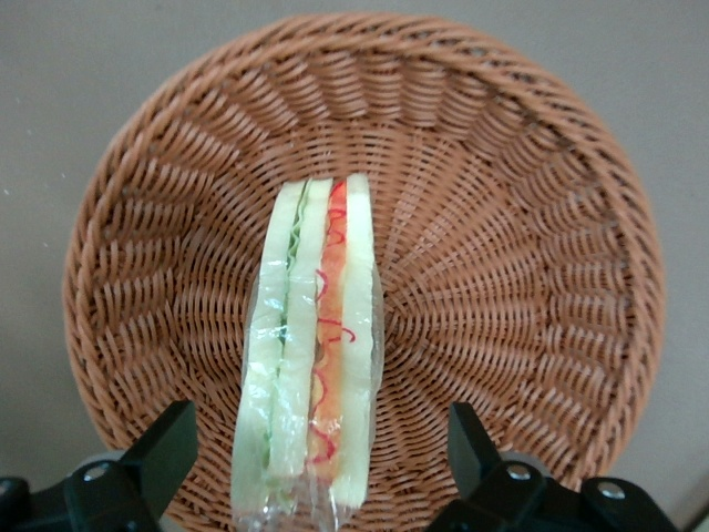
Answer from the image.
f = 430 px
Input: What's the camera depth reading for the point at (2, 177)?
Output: 251 mm.
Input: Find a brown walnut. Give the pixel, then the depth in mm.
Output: Brown walnut not visible.
